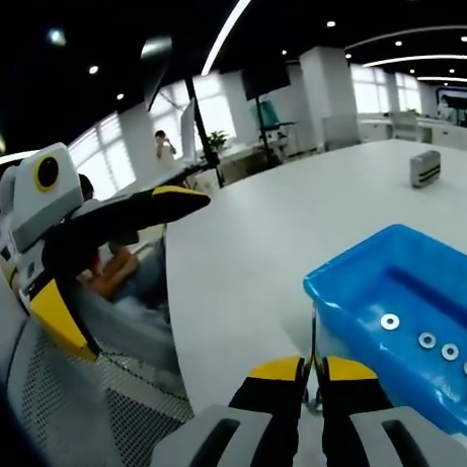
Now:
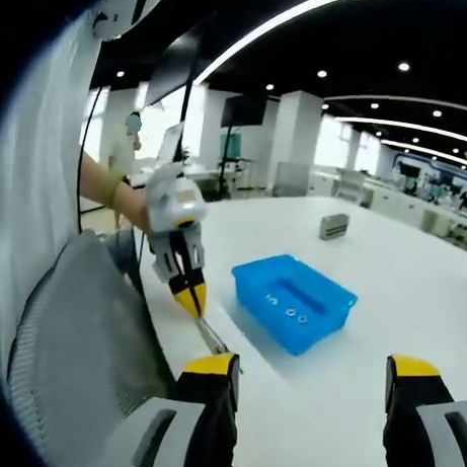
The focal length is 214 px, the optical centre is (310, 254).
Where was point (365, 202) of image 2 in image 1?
[426, 140]
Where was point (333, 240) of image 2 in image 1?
[429, 187]
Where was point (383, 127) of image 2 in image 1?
[414, 63]
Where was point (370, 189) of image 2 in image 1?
[426, 127]
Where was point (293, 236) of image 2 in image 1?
[376, 191]
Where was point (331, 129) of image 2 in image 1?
[363, 76]
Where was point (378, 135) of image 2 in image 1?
[412, 73]
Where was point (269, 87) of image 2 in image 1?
[284, 52]
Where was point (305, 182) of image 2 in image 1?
[356, 133]
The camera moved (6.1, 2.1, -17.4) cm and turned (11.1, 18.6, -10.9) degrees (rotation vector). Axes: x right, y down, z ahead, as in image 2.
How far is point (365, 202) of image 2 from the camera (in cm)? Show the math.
In image 1: (426, 140)
Lens distortion: too large to triangulate
Depth ≈ 306.2 cm
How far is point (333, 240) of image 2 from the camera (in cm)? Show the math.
In image 1: (429, 187)
Lens distortion: too large to triangulate
Depth ≈ 65.6 cm
